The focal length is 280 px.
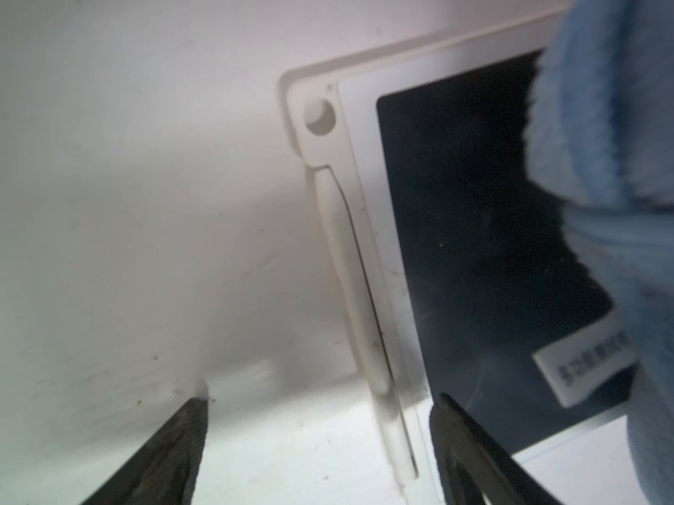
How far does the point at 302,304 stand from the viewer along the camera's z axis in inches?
3.48

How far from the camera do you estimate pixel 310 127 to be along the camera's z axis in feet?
0.246

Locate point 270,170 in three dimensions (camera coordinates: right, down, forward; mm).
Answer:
(-18, -21, 76)

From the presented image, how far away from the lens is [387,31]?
0.073 metres

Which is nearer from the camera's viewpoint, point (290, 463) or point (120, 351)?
point (120, 351)

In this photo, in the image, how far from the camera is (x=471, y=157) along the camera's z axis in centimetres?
8.7

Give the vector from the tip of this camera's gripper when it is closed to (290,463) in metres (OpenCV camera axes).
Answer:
(-0.011, 0.024, 0.009)

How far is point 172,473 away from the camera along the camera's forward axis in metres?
0.072

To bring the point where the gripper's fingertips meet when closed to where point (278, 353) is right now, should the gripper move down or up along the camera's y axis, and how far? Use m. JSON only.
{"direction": "up", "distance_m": 0.019}

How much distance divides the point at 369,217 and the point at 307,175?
2.2cm

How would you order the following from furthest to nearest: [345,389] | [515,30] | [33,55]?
[345,389], [515,30], [33,55]

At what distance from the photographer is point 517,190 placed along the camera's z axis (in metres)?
0.093

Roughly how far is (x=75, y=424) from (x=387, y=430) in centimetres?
10.4

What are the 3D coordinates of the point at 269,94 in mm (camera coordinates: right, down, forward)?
(-17, -38, 71)

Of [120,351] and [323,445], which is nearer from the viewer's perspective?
[120,351]

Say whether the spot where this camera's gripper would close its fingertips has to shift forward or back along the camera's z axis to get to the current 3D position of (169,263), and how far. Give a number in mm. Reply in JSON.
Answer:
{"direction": "back", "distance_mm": 19}

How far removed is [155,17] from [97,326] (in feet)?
0.251

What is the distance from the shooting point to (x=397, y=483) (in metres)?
0.119

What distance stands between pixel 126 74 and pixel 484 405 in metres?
0.153

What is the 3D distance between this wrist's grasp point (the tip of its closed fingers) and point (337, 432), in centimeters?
1.7

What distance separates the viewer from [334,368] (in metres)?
0.097

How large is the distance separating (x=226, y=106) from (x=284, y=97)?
0.015 m

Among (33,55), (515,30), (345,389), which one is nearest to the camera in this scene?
(33,55)

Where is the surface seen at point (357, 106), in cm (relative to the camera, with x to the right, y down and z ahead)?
(0.5, -3.7, 7.6)

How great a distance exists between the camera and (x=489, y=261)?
0.098 m

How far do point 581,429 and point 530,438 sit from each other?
26 millimetres
